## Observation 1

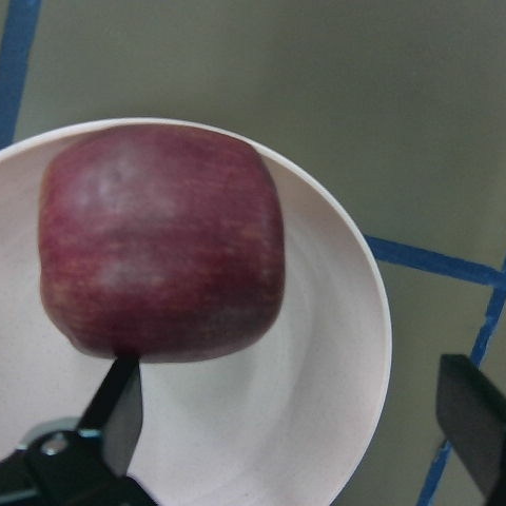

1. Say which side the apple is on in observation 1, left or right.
Left.
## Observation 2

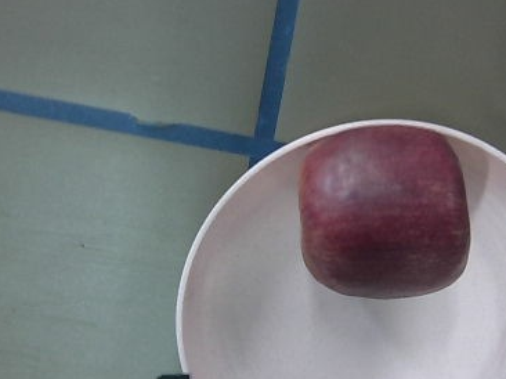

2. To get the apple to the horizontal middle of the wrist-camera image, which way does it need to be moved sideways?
Left.
